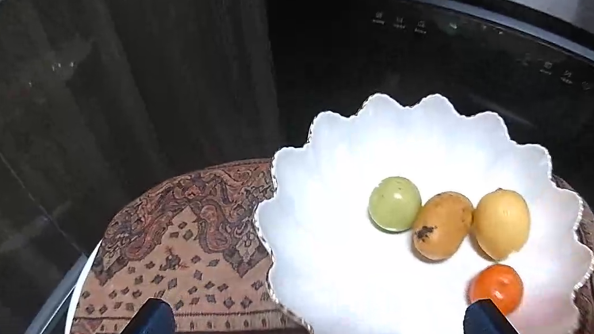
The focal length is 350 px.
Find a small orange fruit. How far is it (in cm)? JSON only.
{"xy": [500, 284], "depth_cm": 24.9}
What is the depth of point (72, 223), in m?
0.352
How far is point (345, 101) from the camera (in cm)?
53.7
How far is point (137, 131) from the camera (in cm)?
40.5
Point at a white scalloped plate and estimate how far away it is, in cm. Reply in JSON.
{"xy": [382, 313], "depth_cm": 27.8}
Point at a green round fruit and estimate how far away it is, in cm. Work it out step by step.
Position in the image: (395, 203)
Opposite edges: (381, 229), (406, 179)
Size in the image = √((406 − 381)² + (229 − 179)²) = 56 px
True size ≈ 4.9 cm
Distance = focal length × true size / size in the image = 350 × 4.9 / 56 = 30.6 cm
